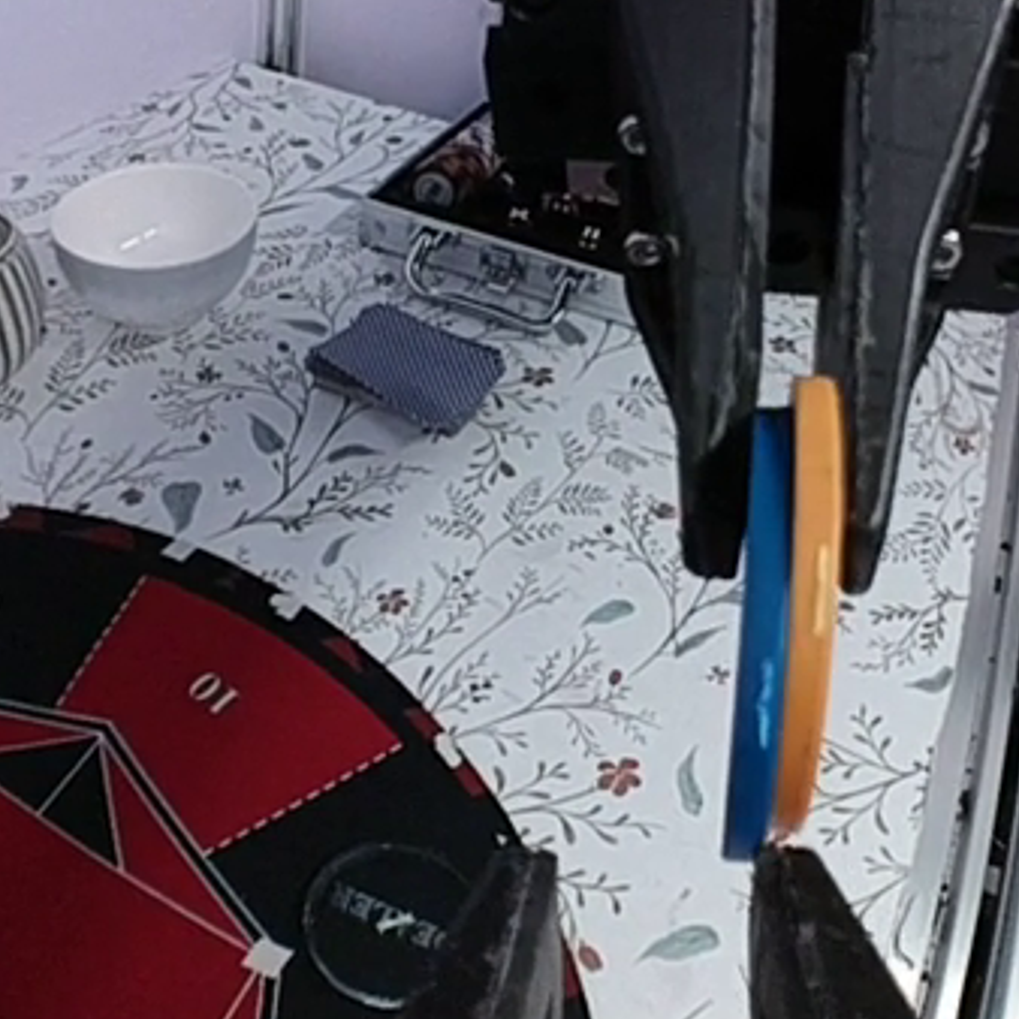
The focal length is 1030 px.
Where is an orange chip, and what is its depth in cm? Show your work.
Location: (821, 414)
Edges: (801, 828), (823, 379)
Span in pixels = √((823 − 801)² + (828 − 379)²) = 450 px
True span ≈ 4.3 cm
Distance from the camera = focal length × true span / span in pixels = 1030 × 4.3 / 450 = 9.8 cm
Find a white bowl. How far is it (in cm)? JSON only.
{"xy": [152, 239], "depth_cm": 55.0}
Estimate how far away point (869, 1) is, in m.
0.121
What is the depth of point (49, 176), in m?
0.643
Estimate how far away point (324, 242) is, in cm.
63.8
